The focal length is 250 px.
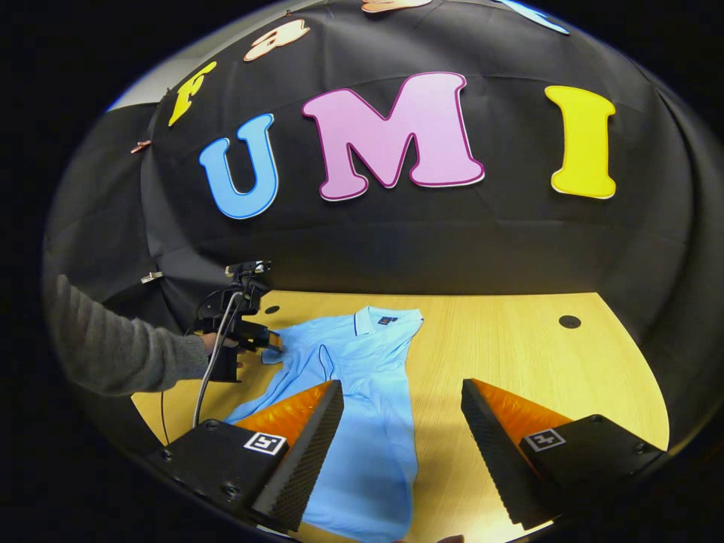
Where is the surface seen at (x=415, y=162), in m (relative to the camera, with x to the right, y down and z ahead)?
(0.099, -0.249, 0.433)

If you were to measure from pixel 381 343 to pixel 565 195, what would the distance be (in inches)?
20.76

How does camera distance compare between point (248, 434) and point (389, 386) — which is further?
point (389, 386)

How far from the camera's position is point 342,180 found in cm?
50.7

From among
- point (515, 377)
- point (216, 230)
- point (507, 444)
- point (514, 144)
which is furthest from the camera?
point (216, 230)

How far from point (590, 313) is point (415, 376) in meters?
0.408

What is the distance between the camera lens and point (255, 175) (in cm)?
55.8

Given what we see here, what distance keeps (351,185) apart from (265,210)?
0.275m

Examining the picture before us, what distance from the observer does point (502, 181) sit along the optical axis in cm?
38.7

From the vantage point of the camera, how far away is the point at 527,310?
1.424ft

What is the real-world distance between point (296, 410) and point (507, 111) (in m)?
0.555

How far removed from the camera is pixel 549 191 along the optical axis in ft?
1.157

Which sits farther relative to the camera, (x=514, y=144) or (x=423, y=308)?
(x=423, y=308)

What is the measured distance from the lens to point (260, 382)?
425 mm

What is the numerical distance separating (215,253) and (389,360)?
0.799 metres

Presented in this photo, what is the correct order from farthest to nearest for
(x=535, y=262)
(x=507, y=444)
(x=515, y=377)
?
(x=535, y=262) → (x=515, y=377) → (x=507, y=444)

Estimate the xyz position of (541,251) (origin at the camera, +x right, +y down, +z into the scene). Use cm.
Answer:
(39.6, -5.5, 43.0)

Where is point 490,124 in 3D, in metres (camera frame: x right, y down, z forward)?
(0.227, -0.323, 0.329)

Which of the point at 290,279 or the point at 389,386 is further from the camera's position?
the point at 290,279

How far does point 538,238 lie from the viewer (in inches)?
16.45

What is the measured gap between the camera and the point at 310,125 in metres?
0.448

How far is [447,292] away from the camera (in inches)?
23.47

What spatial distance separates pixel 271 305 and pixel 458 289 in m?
0.600
